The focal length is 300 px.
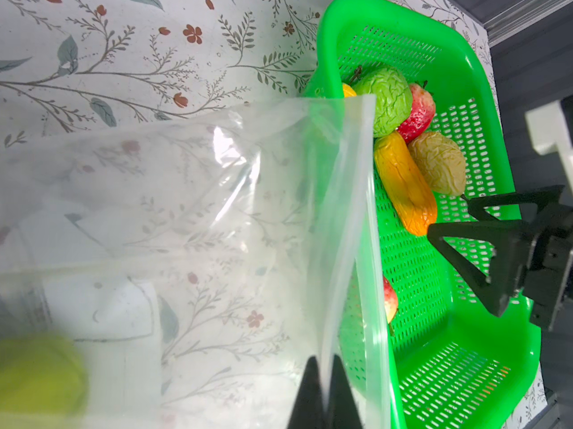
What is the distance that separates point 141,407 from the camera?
8.43 inches

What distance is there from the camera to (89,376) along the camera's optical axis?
0.198 m

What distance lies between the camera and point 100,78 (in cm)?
23.0

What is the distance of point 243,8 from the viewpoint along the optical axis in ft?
0.970

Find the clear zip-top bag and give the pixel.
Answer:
(217, 210)

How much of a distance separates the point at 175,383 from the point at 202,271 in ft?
0.240

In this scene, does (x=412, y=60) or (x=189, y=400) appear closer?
(x=189, y=400)

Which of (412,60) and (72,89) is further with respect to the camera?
(412,60)

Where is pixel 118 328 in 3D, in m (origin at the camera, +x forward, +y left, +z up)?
(0.211, 0.105, -0.067)

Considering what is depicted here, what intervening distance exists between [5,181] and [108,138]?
5.9 centimetres

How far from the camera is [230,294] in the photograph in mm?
253

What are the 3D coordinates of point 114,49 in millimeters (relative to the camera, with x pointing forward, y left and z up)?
(237, 126, 116)

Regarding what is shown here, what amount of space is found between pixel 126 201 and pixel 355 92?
0.222 meters

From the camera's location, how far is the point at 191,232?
0.787 feet

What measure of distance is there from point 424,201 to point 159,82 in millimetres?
283

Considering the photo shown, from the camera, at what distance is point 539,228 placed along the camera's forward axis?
7.19 inches

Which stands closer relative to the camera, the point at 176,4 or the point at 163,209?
the point at 163,209

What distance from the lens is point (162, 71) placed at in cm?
25.1
